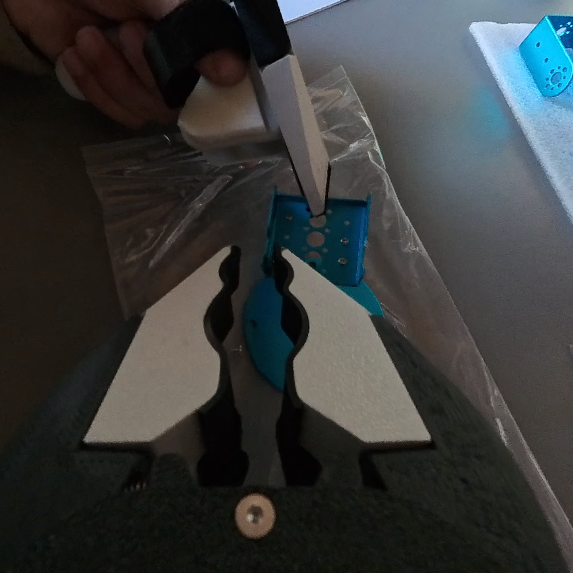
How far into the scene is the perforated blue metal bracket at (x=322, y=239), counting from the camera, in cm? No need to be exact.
16 centimeters
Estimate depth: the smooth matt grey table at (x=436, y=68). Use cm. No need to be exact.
28 centimeters
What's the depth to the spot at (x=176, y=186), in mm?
196 millimeters
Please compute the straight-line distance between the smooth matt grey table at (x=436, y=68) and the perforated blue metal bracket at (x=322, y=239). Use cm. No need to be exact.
22 centimeters
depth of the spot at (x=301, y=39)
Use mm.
261 millimeters
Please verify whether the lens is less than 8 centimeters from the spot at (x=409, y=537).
yes
